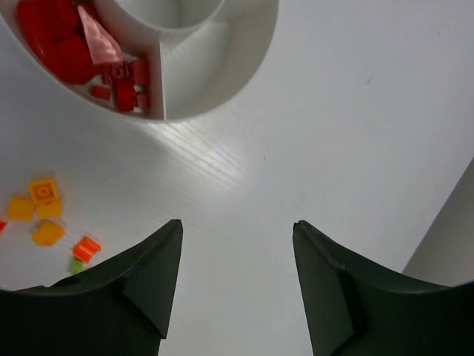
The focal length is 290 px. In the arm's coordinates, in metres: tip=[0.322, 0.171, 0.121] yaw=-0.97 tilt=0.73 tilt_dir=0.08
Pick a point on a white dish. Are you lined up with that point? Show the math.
White dish: pixel (222, 85)
Where the gripper would land, going straight down: (177, 172)
Gap right in the image ≈ 0.021 m
Gap up in the image ≈ 0.073 m
Image right, in the arm's axes = (cos(yaw), sin(yaw)) = (cos(-0.97), sin(-0.97)) = (0.565, -0.825)
Image up, in the arm's axes = (-sin(yaw), cos(yaw)) = (0.825, 0.565)
Move = gap right * image right + gap up * image up = 0.021 * (0.565, -0.825) + 0.073 * (0.825, 0.565) = (0.072, 0.024) m
Goal = tip + move = (0.322, 0.171) + (0.072, 0.024) = (0.394, 0.195) m
Length of the move = sqrt(0.072^2 + 0.024^2) = 0.076 m
Lined up (within 0.02 m)? 0.076 >= 0.02, so no
